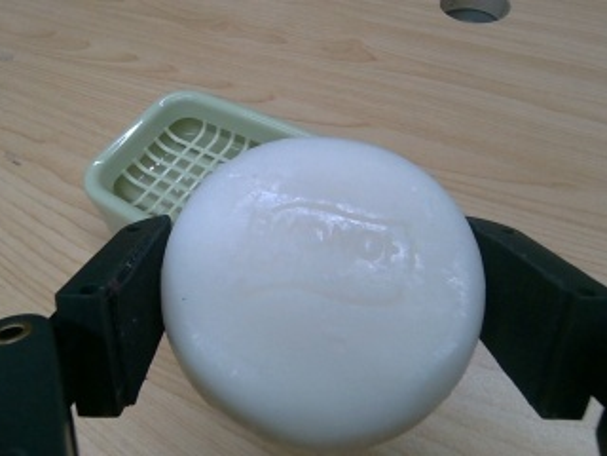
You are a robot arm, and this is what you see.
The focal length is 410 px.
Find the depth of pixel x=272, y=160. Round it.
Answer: The camera is 8 cm from pixel x=272, y=160.
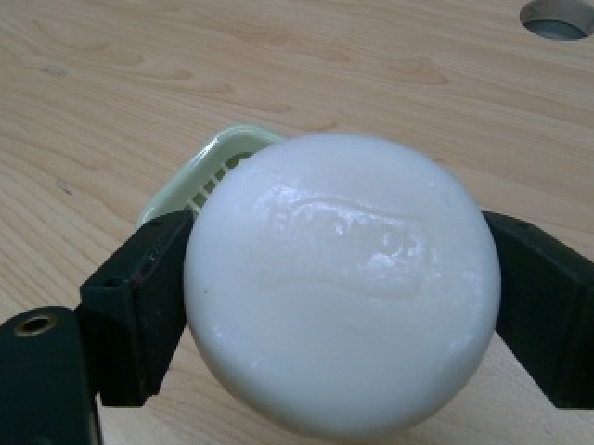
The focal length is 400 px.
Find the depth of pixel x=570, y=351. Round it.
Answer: The camera is 7 cm from pixel x=570, y=351.
